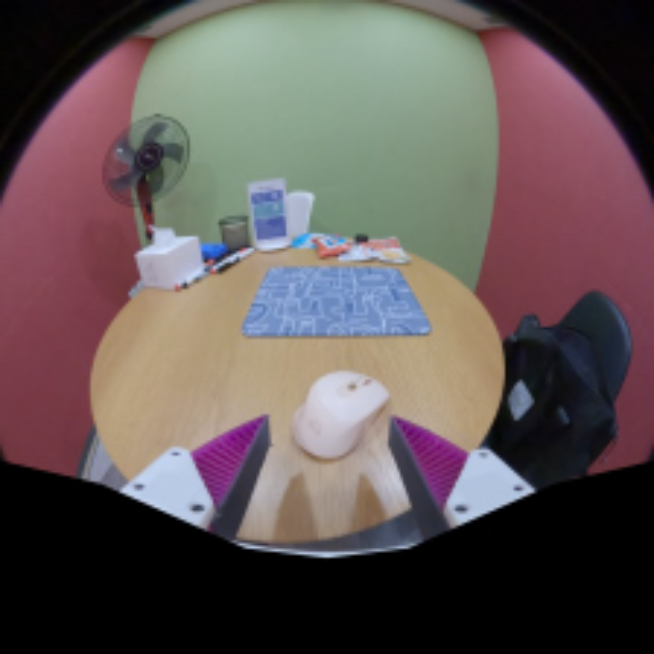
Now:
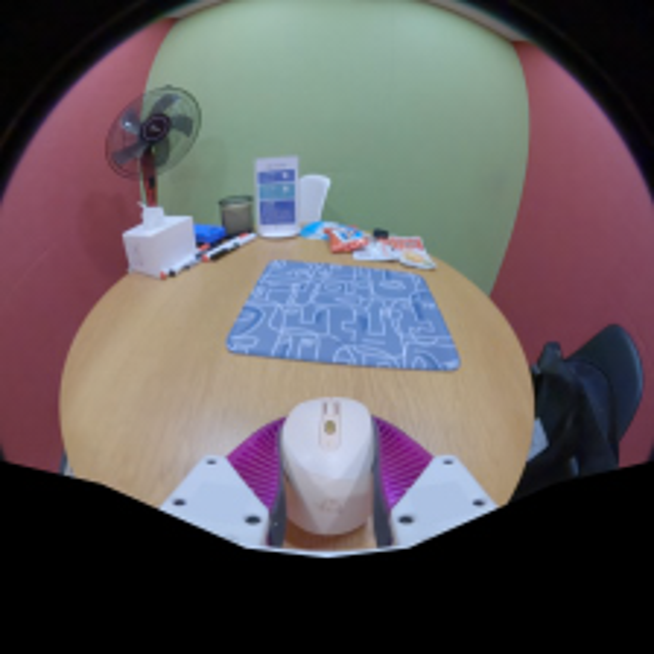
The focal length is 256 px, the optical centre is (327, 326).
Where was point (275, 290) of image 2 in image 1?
[276, 290]
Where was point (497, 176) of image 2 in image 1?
[471, 173]
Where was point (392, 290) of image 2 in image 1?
[372, 281]
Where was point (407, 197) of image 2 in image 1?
[386, 203]
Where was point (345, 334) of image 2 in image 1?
[336, 315]
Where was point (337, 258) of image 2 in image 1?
[325, 261]
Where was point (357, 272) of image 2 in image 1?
[342, 271]
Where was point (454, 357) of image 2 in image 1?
[425, 325]
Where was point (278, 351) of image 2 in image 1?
[284, 332]
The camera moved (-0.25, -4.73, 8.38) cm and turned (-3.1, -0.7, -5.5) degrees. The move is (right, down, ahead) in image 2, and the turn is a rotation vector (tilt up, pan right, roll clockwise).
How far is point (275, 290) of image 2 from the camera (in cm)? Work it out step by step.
Match in image 1: (276, 290)
Lens distortion: small
Corrected for the turn = (276, 290) rotated by (3.1, 0.7, 5.5) degrees = (283, 271)
Parallax in y = 271 - 290 = -19 px
Pixels from centre = 271 - 326 = -55 px
Depth = (focal length * move down - pixels from centre * move ahead) / parallax = (256 * (-4.73) - (-55) * 8.38) / (-19) = (-1210.88 - (-460.9)) / (-19) = -749.98 / (-19) = 39.5 cm
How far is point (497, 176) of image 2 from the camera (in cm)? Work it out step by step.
Match in image 1: (471, 173)
Lens distortion: too large to triangulate
Depth ~ 105.0 cm
